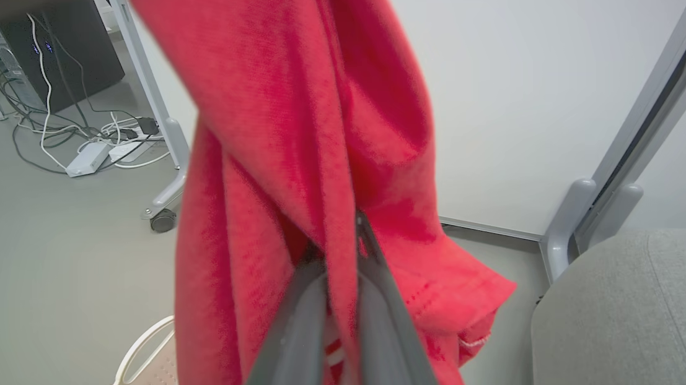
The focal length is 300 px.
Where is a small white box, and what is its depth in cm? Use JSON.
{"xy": [92, 156], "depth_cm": 102.8}
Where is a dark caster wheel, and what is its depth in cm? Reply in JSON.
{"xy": [163, 221], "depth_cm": 78.5}
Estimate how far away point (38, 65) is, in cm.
124.1
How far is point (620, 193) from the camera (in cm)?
54.6
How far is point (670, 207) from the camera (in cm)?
53.5
